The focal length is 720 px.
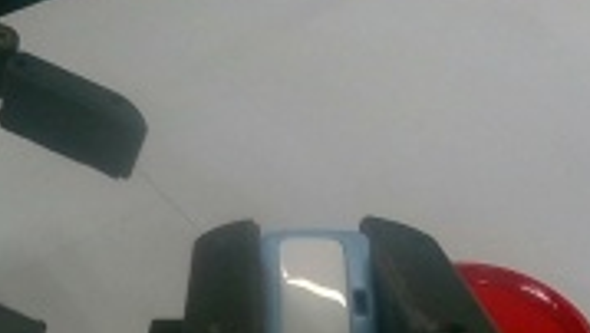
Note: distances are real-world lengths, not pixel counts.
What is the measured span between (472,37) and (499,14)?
0.093ft

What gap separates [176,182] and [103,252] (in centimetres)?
5.0

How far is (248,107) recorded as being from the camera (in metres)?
0.366

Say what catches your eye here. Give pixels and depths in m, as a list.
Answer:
- small stamp [314,318]: 0.087 m

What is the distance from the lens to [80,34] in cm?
44.5

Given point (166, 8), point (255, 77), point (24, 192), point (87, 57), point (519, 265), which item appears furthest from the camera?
point (166, 8)

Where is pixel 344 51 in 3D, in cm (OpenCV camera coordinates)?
(2.6, -6.2, 40.1)

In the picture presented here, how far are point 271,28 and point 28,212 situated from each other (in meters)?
0.185

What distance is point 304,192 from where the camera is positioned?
0.309 m

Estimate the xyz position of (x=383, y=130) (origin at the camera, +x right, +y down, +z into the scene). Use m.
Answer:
(0.040, -0.016, 0.340)

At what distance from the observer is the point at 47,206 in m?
0.318

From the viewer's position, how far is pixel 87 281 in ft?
0.914

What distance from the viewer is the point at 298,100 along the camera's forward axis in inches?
14.44

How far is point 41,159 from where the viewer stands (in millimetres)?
346

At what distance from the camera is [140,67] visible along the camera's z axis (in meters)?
0.408

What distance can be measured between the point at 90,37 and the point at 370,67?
17.6 centimetres

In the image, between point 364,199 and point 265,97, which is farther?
point 265,97

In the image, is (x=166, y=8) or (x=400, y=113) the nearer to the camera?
(x=400, y=113)
